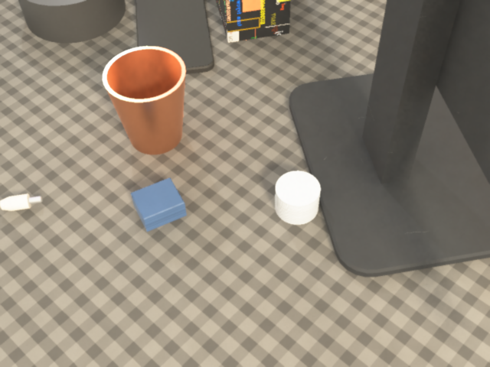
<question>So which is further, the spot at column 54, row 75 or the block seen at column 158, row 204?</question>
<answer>the spot at column 54, row 75</answer>
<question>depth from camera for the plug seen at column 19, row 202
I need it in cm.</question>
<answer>about 53.5 cm</answer>
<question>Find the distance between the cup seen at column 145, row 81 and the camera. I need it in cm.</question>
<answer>about 57.7 cm</answer>
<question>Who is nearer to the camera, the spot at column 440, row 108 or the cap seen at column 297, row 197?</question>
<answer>the cap seen at column 297, row 197</answer>
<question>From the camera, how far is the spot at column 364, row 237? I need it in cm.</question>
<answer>about 50.7 cm</answer>
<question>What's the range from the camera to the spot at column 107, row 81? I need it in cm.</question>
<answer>about 53.4 cm</answer>
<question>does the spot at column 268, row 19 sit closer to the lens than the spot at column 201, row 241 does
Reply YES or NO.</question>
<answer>NO</answer>
